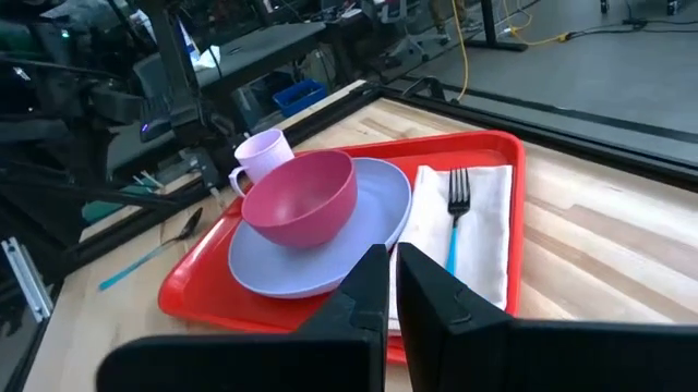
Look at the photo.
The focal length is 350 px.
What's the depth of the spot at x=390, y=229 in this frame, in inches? approx. 16.6 inches
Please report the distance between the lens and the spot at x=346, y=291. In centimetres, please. approx. 7.2 centimetres
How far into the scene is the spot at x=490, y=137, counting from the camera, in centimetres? approx. 49.3 centimetres
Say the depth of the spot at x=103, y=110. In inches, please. approx. 18.0 inches
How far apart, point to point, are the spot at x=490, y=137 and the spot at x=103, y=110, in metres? approx. 0.521 metres
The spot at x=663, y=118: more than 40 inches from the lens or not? yes
